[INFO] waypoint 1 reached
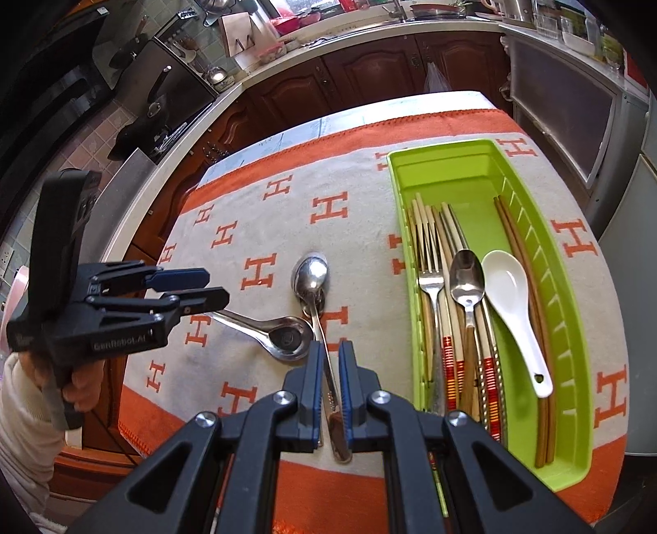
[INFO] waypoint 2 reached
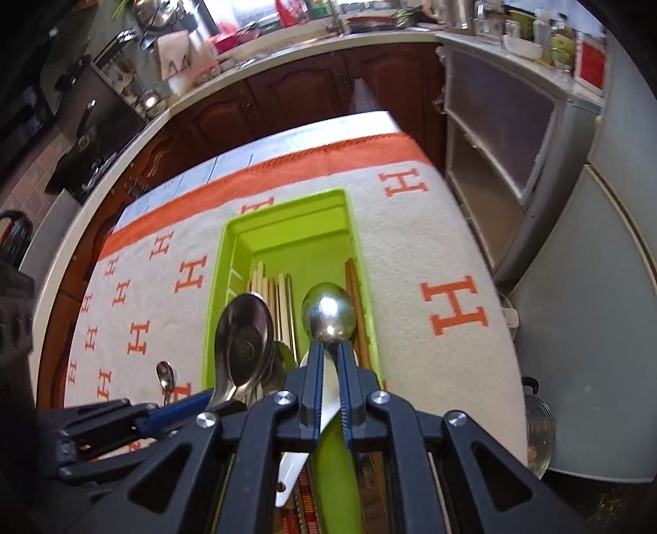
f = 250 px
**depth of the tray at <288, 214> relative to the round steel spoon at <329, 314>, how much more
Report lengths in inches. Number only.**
2.0

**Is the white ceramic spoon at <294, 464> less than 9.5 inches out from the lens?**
Yes.

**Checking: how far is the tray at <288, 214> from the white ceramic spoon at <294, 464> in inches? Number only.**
7.7

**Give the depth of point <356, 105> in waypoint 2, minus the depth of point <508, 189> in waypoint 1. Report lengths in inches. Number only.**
23.0

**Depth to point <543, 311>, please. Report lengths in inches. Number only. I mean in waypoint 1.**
5.5

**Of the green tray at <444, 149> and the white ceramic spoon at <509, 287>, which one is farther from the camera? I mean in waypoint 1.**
green tray

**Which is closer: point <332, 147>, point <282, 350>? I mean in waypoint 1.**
point <282, 350>

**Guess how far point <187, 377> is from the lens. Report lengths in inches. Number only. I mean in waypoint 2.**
8.0

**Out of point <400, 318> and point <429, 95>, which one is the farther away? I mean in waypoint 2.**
point <429, 95>

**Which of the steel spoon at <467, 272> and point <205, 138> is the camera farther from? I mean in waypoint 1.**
point <205, 138>

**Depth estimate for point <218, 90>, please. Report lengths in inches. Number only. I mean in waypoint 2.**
26.5

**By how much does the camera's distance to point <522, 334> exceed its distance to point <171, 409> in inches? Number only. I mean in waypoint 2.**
18.2

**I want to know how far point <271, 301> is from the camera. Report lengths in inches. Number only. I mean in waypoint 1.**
10.1

